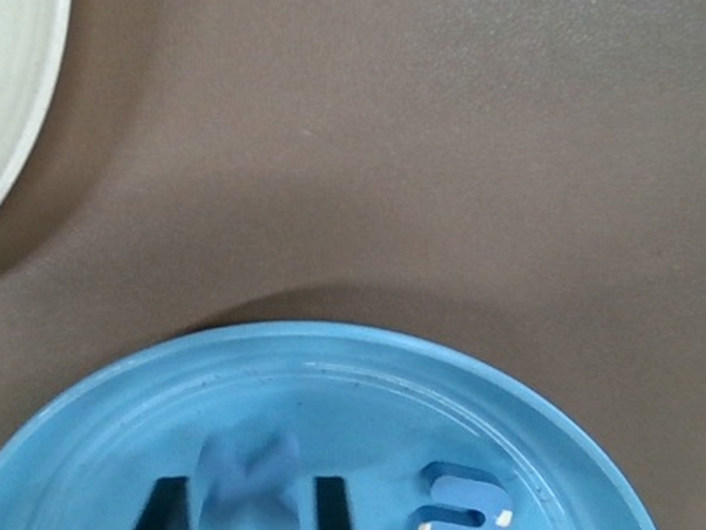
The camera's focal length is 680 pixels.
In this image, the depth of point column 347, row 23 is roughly 17.1 centimetres.
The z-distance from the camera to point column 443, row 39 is 17.3 centimetres.
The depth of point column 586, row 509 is 18.6 centimetres.
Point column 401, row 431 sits 18.6 centimetres from the camera.
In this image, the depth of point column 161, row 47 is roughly 17.0 centimetres.
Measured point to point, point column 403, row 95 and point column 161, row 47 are 6.4 centimetres apart.
